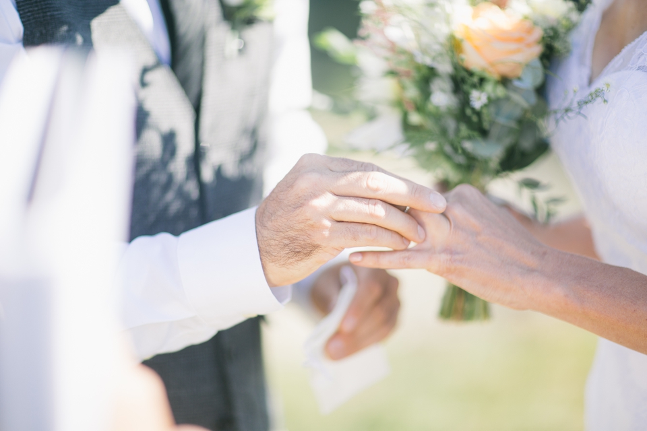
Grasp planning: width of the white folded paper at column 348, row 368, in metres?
Roughly 0.090 metres

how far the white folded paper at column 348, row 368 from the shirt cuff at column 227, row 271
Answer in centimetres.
Roughly 25.6 centimetres

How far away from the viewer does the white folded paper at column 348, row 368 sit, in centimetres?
Roughly 59.9 centimetres

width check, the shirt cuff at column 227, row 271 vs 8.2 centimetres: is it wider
No

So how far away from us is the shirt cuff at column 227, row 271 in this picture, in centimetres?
Roughly 40.5 centimetres

